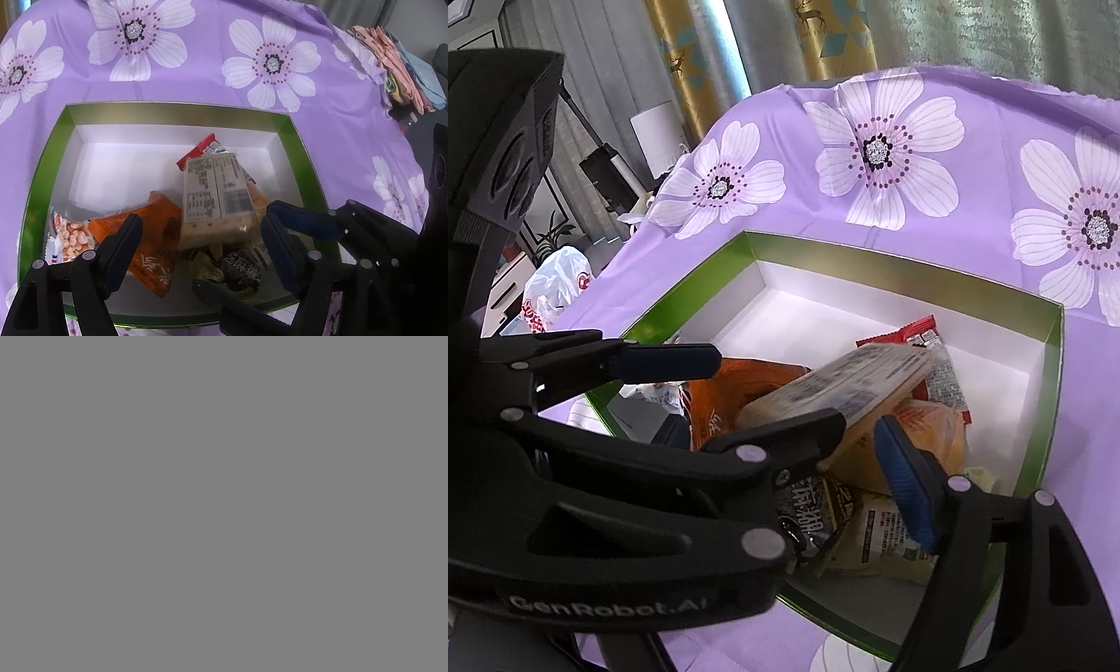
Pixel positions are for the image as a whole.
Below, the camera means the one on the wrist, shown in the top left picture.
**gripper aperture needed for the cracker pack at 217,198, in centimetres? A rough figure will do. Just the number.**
5

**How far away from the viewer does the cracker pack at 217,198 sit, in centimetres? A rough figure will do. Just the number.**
15

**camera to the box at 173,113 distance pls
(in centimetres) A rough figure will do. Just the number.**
21

